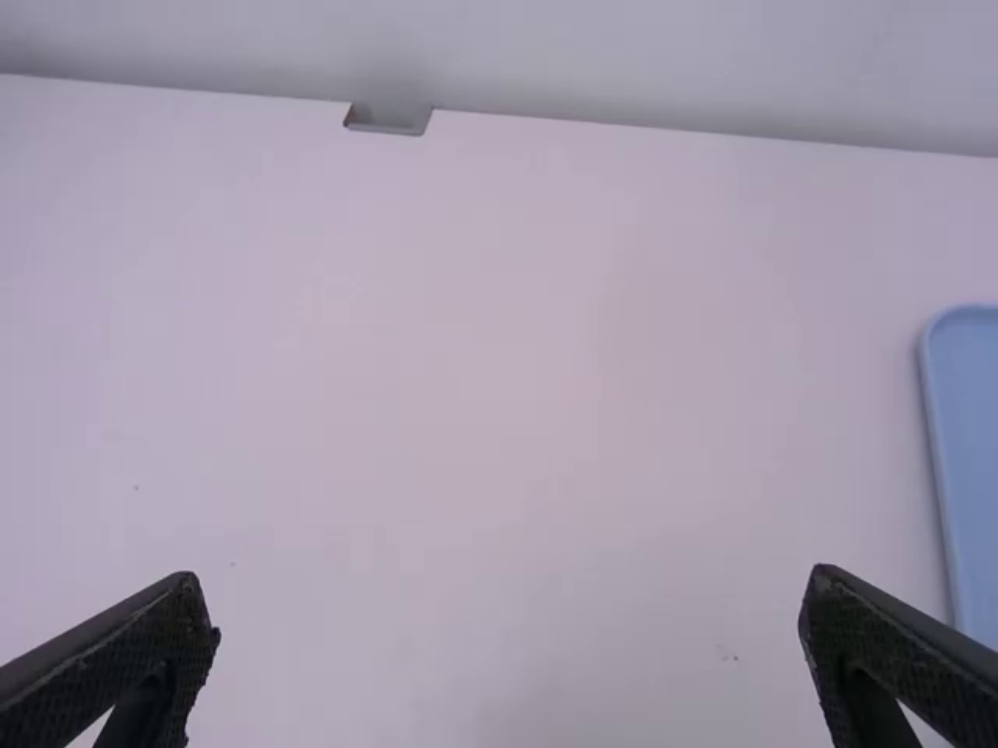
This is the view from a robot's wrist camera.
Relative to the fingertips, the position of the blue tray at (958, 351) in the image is higher.
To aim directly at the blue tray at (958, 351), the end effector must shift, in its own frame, down.
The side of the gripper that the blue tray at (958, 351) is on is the right.
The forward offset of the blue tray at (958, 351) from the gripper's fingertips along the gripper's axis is 24 cm.
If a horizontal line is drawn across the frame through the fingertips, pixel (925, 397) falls above it.
